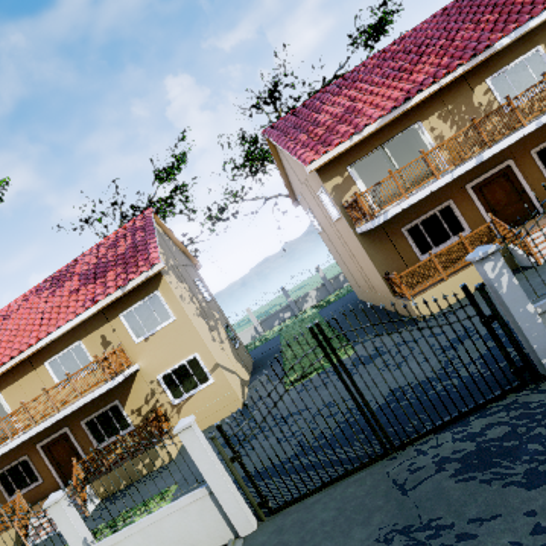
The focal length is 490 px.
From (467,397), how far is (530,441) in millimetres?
2503

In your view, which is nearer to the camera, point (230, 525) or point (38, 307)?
point (230, 525)

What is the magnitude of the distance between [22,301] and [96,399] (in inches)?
303

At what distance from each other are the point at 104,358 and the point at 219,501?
9576mm

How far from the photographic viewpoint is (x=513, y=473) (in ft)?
23.5

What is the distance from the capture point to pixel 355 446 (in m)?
10.6

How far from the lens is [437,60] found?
19924 mm

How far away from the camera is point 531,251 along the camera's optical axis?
53.9 feet

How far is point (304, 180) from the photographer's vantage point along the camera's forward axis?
23.0 metres

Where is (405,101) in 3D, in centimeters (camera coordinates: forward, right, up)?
(1894, 445, 599)

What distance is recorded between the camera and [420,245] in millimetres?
19552

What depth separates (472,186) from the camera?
1956 centimetres

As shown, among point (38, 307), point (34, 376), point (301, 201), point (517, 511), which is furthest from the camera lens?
point (301, 201)

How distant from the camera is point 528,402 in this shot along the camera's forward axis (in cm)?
884

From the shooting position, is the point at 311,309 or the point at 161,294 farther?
the point at 311,309

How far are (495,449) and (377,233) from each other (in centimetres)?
1229

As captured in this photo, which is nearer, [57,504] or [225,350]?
[57,504]

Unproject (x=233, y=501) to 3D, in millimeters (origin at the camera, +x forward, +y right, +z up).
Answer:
(9168, -806, -4482)

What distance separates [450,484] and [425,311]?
10384mm

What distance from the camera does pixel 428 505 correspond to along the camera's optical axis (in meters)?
7.34

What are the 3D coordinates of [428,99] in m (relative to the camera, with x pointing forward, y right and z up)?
(19.48, 5.36, 6.16)

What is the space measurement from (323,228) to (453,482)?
19.7 m

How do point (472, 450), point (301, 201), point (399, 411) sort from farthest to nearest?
point (301, 201) > point (399, 411) > point (472, 450)
